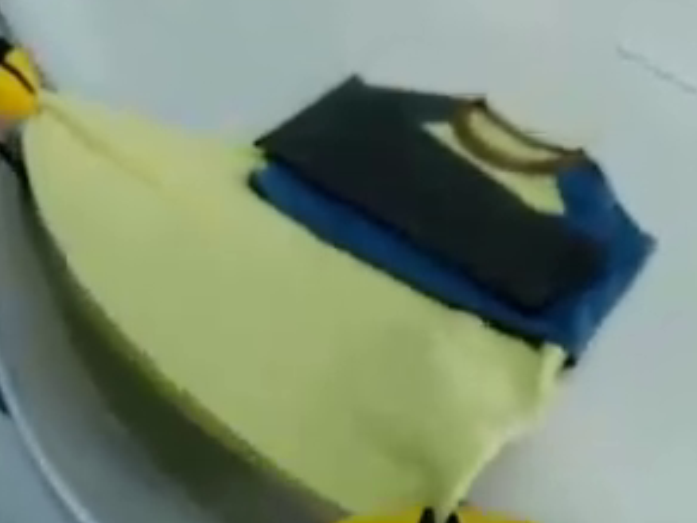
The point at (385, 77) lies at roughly 538mm from the camera.
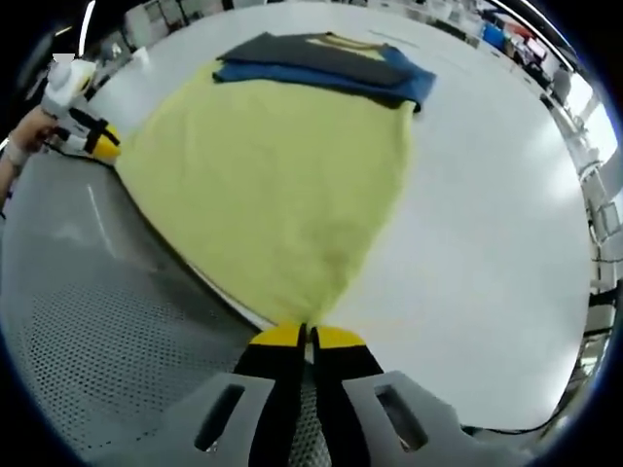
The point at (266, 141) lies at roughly 164mm from the camera.
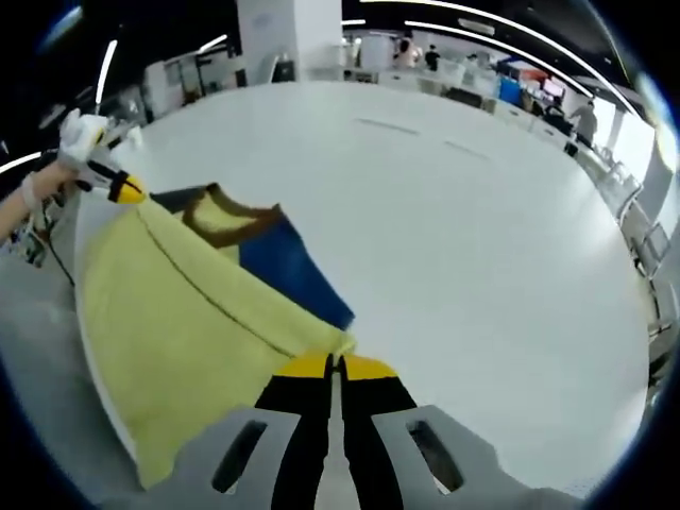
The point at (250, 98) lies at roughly 732mm from the camera.
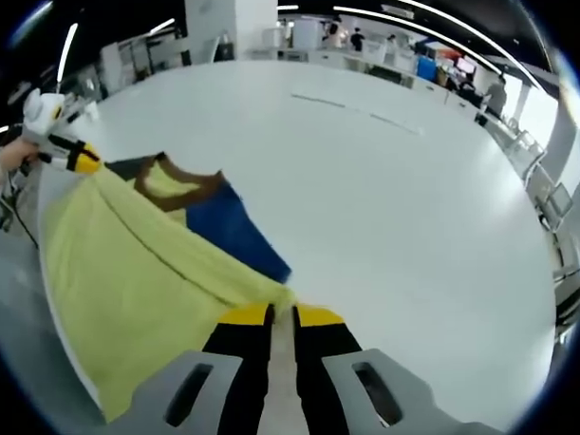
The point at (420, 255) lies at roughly 150mm from the camera.
